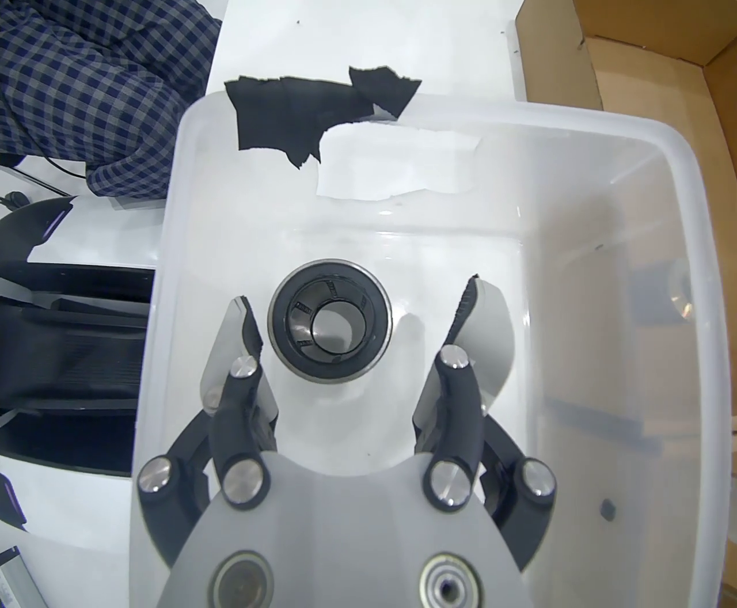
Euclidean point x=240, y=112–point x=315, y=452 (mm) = 179
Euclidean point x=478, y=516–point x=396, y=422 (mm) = 125
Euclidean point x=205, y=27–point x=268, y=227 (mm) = 427
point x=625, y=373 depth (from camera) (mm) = 112
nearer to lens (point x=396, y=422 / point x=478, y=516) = point x=478, y=516
